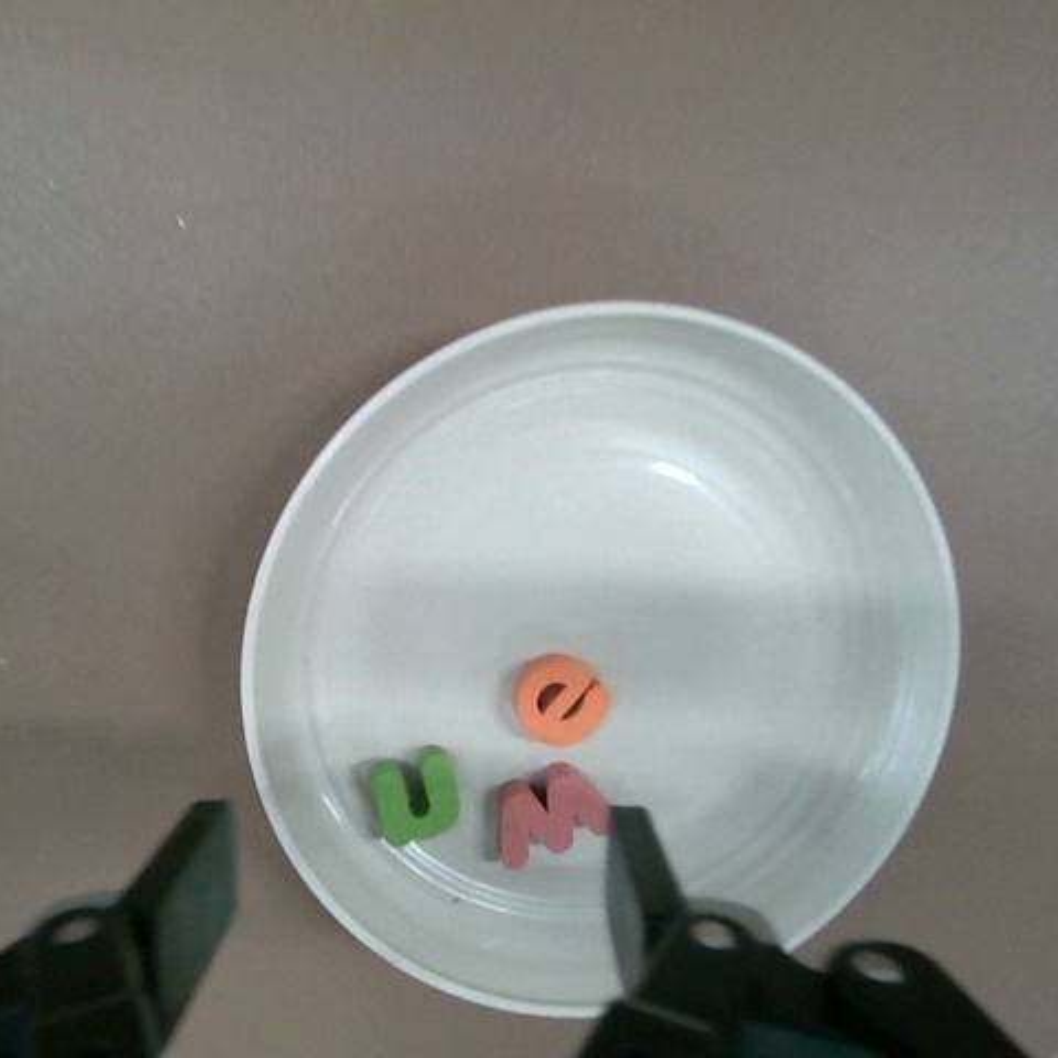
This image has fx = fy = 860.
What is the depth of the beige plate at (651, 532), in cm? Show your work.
True span ~ 19.6 cm
Opposite edges: (253, 770), (943, 534)
Apparent span = sqrt((943 - 253)**2 + (770 - 534)**2) = 729 px
Depth = focal length * true span / apparent span = 860 * 19.6 / 729 = 23.1 cm
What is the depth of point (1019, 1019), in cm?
28.7
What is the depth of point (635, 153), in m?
0.236
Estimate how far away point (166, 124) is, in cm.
22.1
